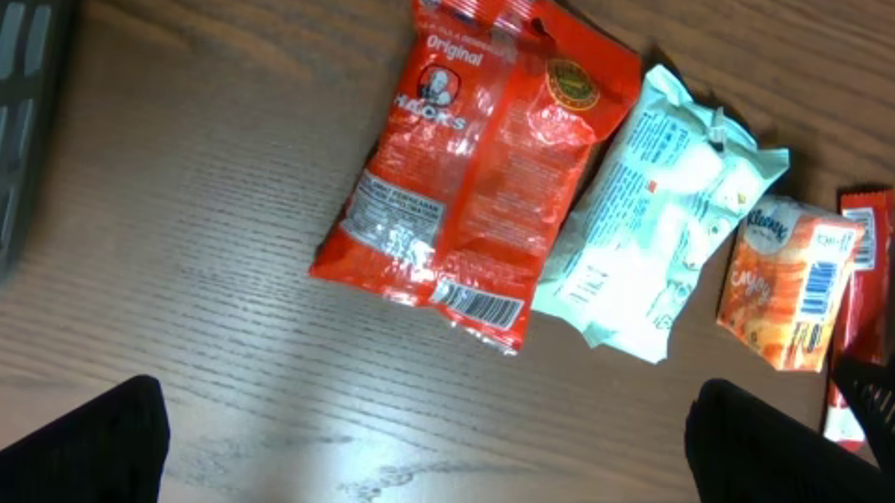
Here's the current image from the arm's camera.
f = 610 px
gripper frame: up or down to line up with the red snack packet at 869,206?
It's down in the gripper's frame.
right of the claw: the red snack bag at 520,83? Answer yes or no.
Yes.
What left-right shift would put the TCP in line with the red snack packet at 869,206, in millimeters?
It's 237 millimeters right.
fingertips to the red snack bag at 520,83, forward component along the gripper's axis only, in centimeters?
About 18.2 centimeters.
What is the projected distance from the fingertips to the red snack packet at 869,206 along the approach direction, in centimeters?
The red snack packet at 869,206: 21.3 centimeters.
